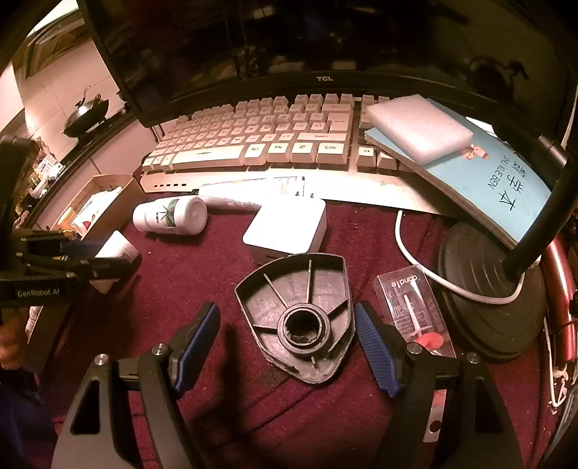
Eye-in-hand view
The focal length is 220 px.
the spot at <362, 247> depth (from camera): 14.6 centimetres
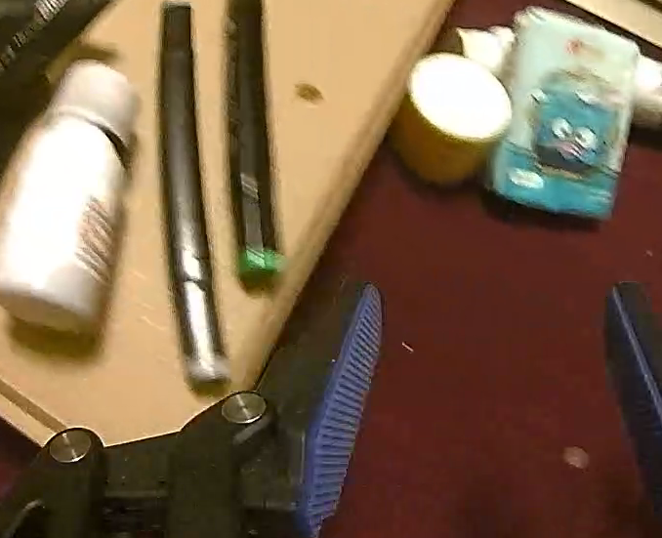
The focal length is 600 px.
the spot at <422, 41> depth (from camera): 21.0 centimetres
